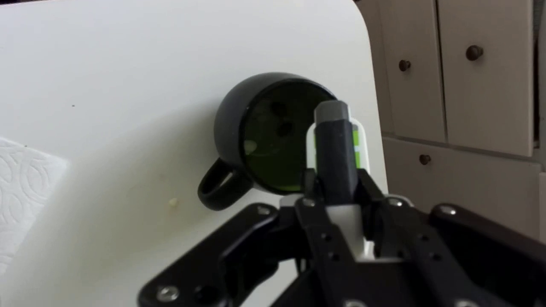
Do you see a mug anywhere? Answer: Yes
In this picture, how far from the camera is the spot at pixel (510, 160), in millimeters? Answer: Roughly 620 mm
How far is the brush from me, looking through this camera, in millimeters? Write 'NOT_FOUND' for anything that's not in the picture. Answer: NOT_FOUND
